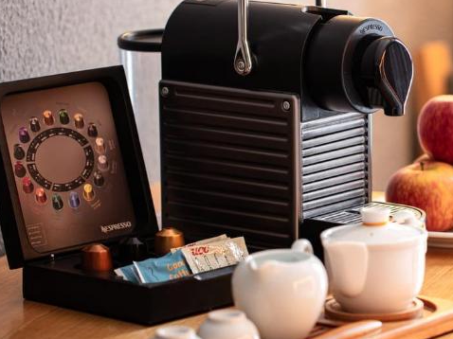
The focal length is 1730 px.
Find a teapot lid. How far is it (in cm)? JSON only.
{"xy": [379, 227], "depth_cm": 140.8}
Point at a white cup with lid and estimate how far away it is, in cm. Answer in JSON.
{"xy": [375, 262], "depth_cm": 138.4}
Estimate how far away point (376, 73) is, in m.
1.50
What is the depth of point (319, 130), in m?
1.52
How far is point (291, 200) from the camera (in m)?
1.50
